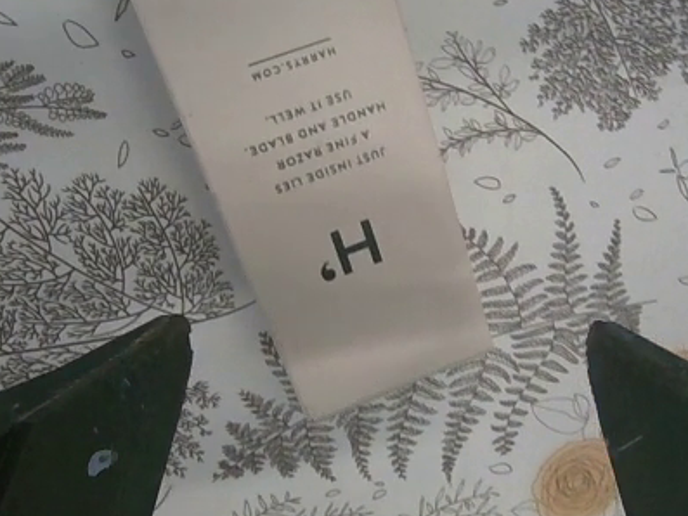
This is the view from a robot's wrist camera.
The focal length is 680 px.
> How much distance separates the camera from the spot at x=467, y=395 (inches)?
I'd say 9.2 in.
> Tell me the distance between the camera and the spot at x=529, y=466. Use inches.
9.9 in, roughly.
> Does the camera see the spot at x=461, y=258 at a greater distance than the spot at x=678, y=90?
Nope.
